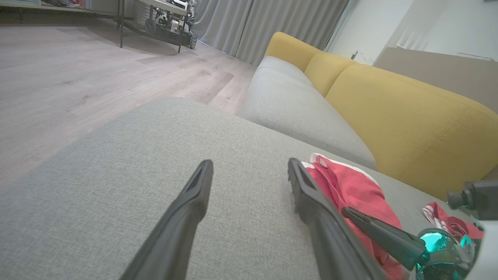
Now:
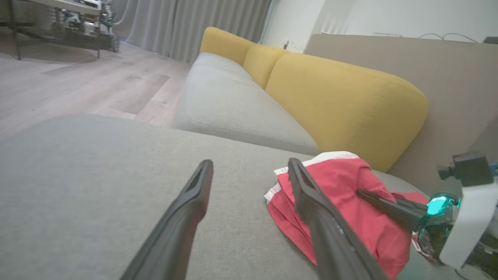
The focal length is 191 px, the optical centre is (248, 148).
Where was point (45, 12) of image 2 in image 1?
[142, 9]
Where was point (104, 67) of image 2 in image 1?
[183, 61]
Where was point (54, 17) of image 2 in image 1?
[148, 14]
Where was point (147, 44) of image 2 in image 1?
[218, 44]
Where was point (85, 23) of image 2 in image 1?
[172, 21]
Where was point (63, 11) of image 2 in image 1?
[157, 9]
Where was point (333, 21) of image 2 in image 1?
[412, 35]
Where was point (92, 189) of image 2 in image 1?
[203, 152]
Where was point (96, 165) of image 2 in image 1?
[203, 136]
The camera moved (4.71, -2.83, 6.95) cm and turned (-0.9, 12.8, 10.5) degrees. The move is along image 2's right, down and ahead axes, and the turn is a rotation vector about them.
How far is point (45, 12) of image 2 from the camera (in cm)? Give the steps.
Match in image 1: (142, 9)
Lens distortion: too large to triangulate
Depth by eye ≈ 203.6 cm
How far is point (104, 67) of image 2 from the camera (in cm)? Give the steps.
Match in image 1: (183, 61)
Lens distortion: small
Without the rotation = (183, 61) rotated by (0.9, -12.8, -10.5) degrees = (112, 66)
Disparity in x = 112 − 104 = 8 px, too small to triangulate
Depth by eye ≈ 172.6 cm
